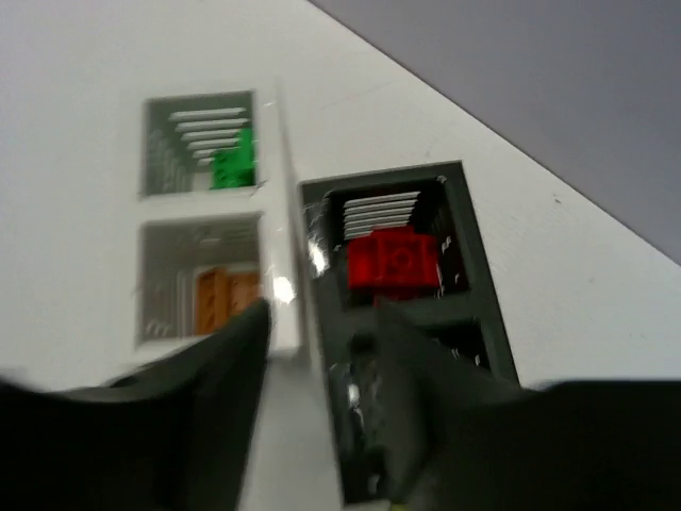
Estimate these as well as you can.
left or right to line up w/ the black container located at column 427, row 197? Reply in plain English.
In this image, the black container located at column 427, row 197 sits on the gripper's right.
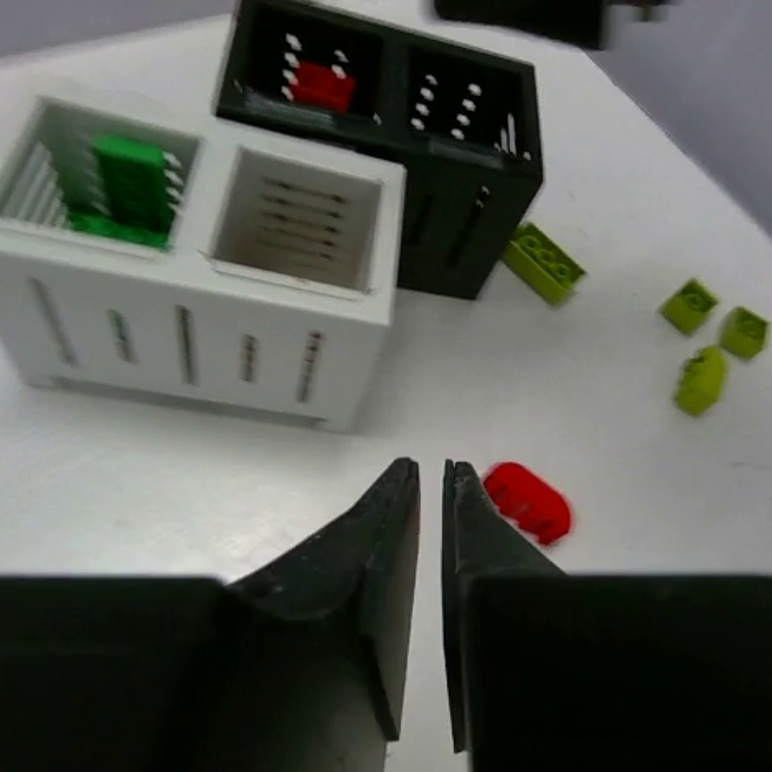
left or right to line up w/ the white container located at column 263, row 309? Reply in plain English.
In this image, the white container located at column 263, row 309 sits on the gripper's left.
